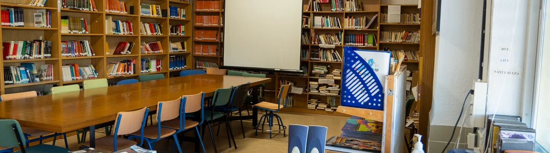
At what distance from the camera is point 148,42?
7.05 meters

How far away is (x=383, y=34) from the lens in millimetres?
6699

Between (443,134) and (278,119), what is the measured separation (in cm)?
313

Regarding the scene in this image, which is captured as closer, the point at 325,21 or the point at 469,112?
the point at 469,112

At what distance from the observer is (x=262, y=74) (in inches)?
273

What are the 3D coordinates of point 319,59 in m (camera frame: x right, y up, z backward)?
(0.75, 0.28, -7.04)

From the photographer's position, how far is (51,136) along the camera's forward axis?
3645mm

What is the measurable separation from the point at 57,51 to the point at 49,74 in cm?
29

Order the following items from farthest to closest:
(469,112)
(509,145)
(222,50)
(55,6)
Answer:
(222,50) > (55,6) > (469,112) > (509,145)

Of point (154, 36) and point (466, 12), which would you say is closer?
point (466, 12)

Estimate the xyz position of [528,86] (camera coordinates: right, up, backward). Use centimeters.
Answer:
(114, -4, -188)

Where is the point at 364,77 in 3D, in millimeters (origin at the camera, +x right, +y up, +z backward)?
(442, -7, -2070)

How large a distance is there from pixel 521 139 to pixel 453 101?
2.64 ft

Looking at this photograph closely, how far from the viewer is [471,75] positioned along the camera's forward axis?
2406 millimetres

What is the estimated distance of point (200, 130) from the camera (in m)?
5.03

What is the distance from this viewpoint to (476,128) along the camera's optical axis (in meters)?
2.16

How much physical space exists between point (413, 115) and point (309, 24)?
2.94m

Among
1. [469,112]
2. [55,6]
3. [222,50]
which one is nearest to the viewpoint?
[469,112]

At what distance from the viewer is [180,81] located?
526cm

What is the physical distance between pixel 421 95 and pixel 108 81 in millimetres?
4564

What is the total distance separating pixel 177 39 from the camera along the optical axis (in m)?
7.68

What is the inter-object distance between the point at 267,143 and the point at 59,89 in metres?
2.31
